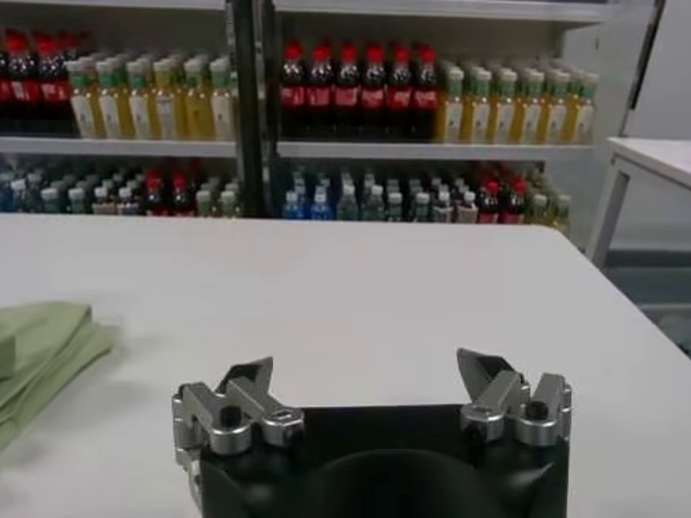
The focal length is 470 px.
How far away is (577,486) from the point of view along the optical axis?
0.27 m

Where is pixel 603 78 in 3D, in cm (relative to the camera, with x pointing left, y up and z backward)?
(-69.6, 48.8, -124.1)

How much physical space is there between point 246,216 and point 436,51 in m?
0.81

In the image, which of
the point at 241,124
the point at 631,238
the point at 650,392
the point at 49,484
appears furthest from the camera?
the point at 631,238

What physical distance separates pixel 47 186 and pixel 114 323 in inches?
47.68

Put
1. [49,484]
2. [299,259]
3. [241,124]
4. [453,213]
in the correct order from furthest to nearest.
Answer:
[453,213]
[241,124]
[299,259]
[49,484]

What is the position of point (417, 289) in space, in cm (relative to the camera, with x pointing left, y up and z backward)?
(-7.2, -3.0, -46.3)

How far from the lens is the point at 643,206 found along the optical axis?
2.06 m

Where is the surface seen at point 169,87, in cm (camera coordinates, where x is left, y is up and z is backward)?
(45.8, 44.5, -122.9)

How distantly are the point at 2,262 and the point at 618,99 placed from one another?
4.368 feet

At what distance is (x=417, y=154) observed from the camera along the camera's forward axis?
1.27 metres

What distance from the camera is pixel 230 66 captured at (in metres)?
1.12

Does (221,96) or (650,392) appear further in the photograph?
(221,96)

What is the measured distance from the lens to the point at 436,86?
125.8cm

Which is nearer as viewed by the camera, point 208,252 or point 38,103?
point 208,252

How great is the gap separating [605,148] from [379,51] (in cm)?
65.7

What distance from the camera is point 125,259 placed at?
0.50m

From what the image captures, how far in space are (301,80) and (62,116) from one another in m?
0.65

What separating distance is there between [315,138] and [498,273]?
0.89 meters

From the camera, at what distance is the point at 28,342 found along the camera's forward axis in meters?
0.36

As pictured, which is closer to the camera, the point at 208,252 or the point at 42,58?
the point at 208,252

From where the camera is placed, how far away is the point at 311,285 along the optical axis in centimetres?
46.3

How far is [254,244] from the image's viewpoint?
1.776 feet
